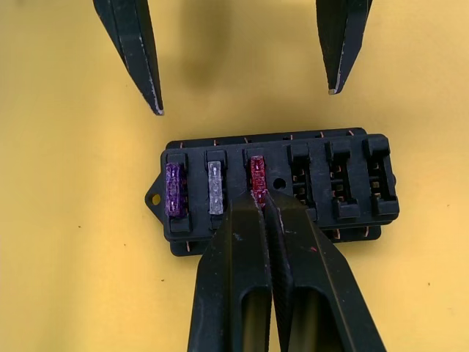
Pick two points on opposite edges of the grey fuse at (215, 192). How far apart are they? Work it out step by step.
Real size: about 2.0 cm
Edges: (214, 161), (216, 214)
Size in the image = sqrt((216 - 214)^2 + (214 - 161)^2) = 53 px
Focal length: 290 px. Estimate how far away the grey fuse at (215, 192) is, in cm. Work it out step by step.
Distance = focal length * real size / size in the image = 290 * 2.0 / 53 = 10.9 cm
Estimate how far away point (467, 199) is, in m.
0.138
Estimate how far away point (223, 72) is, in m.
0.148
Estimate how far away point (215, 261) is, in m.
0.065
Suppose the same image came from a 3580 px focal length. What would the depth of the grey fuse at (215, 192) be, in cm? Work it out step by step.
Distance = focal length * real size / size in the image = 3580 * 2.0 / 53 = 135.1 cm
